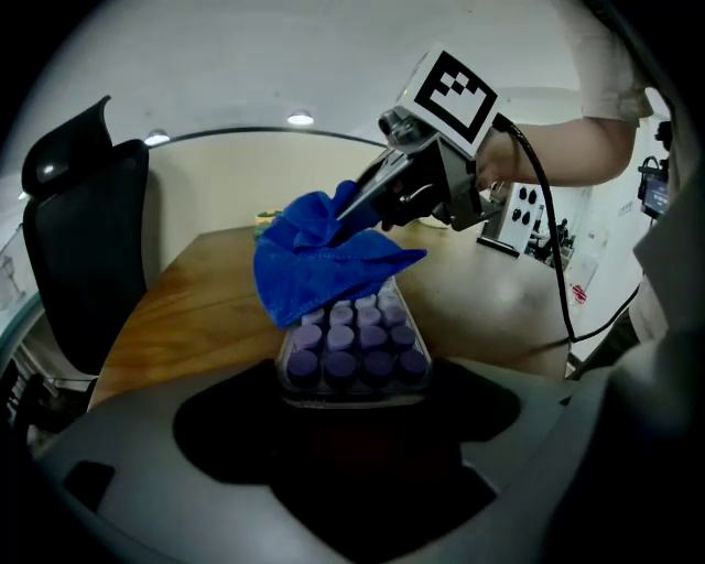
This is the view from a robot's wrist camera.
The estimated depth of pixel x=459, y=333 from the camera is 0.148 metres.
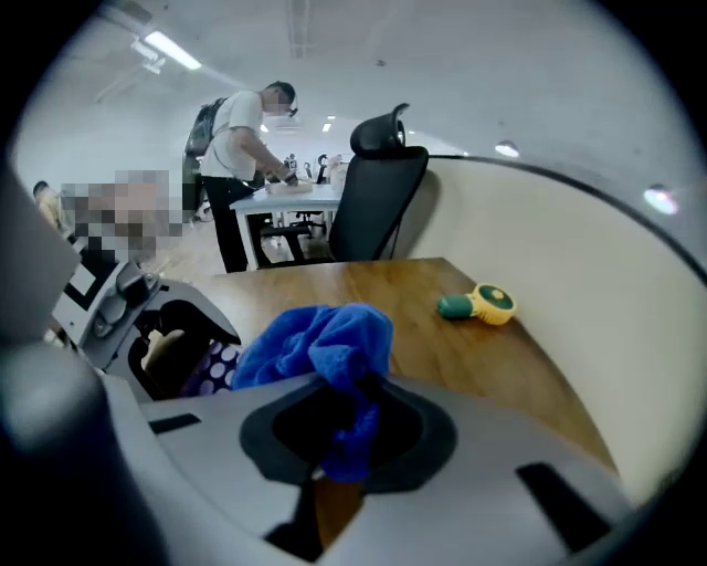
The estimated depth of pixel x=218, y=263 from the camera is 1.725 metres.
